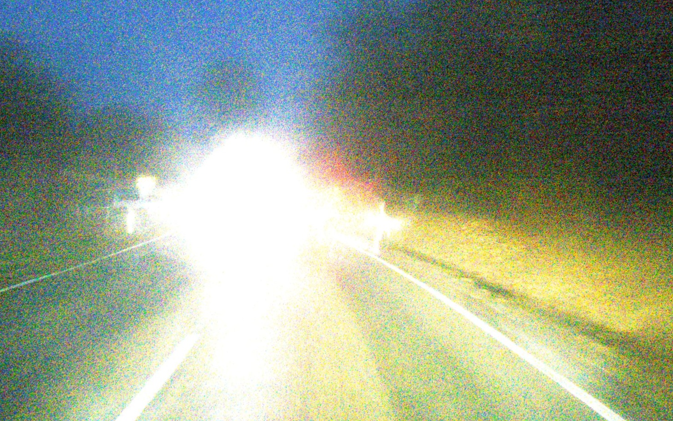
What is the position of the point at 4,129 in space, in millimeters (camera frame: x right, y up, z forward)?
(-13459, 3121, 30043)

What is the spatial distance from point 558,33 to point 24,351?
1685 cm

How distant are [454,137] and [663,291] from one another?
2645 cm

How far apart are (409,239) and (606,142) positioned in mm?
8525

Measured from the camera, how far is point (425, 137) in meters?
36.8

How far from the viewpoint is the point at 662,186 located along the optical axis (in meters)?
13.9

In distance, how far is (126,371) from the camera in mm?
6631

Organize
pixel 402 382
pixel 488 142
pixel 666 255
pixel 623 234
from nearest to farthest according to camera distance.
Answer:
pixel 402 382
pixel 666 255
pixel 623 234
pixel 488 142

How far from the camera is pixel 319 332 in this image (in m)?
8.64

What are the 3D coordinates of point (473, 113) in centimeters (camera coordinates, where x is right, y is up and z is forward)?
(547, 370, 2932)

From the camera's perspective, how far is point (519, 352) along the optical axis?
7719 millimetres

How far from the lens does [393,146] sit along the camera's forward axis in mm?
45077

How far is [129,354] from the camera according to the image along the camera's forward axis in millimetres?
7191

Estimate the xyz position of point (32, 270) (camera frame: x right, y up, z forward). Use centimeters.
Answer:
(-600, -112, 1463)

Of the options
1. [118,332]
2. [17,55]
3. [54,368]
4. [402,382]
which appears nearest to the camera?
[402,382]

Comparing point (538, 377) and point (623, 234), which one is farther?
point (623, 234)

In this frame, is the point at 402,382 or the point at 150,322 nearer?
the point at 402,382

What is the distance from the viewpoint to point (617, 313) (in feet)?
31.7

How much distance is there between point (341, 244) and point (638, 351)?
870 inches

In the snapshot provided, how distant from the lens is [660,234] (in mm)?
11517

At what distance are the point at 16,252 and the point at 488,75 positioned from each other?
629 inches

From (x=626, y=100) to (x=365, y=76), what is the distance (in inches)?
1133

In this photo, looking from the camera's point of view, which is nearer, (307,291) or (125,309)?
(125,309)
